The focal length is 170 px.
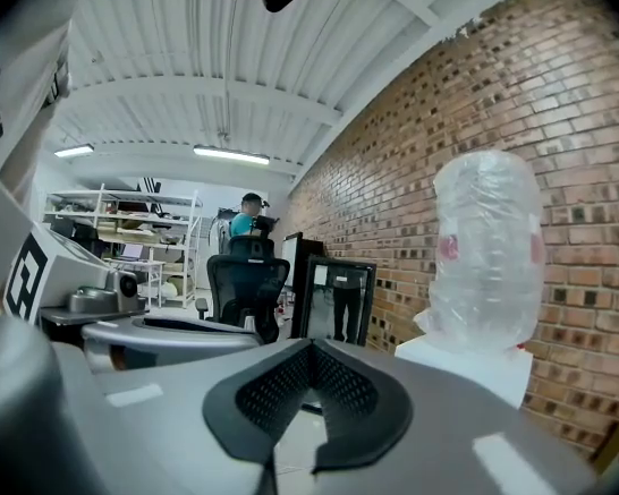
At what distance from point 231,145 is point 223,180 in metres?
0.736

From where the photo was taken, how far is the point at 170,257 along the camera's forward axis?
8.390ft

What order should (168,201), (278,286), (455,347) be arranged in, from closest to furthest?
1. (455,347)
2. (278,286)
3. (168,201)

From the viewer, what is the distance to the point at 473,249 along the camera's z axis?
255 millimetres

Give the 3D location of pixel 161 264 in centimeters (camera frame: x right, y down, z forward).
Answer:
(-229.5, 23.2, 218.9)

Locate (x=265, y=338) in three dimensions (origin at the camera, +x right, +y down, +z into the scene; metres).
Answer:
(-0.297, 0.606, 1.045)

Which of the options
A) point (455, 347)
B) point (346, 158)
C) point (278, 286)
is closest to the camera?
point (455, 347)

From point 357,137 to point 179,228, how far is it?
3.237 metres

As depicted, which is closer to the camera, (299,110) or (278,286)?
(278,286)

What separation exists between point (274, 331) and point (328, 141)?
2.108 m

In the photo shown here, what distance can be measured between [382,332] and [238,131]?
10.142 ft

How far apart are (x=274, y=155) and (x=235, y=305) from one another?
9.421 ft

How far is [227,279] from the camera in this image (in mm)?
906

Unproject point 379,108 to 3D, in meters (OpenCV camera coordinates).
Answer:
(0.528, -1.093, 1.079)

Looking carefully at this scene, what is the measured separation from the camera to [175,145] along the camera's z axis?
242.4 cm

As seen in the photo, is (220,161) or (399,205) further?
(220,161)

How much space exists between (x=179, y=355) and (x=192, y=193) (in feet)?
14.500

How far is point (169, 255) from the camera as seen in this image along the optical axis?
8.315ft

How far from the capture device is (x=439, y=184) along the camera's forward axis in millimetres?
357

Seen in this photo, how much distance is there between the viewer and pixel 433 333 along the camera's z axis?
0.326 m

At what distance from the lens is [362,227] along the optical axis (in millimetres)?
1187

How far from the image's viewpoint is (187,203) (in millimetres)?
2615

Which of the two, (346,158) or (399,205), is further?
(346,158)
